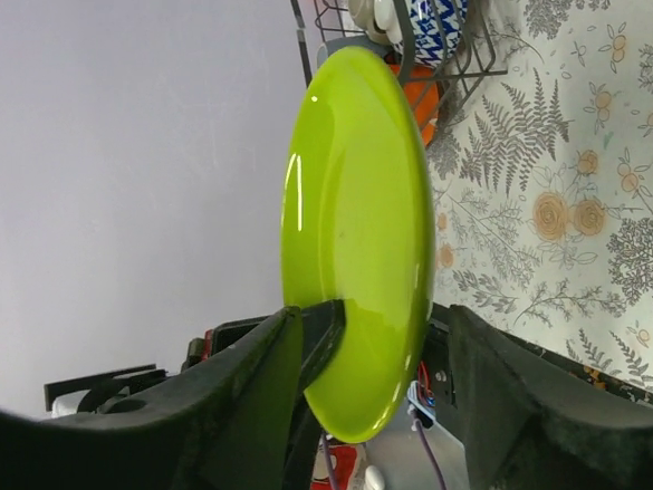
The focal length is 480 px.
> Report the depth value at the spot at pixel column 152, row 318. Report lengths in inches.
33
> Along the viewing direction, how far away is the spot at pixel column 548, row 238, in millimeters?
378
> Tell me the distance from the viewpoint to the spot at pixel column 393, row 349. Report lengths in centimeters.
17
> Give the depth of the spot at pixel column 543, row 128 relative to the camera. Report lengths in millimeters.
371
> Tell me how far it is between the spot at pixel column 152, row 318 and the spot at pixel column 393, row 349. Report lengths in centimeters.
75
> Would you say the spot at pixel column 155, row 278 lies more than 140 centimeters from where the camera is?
no
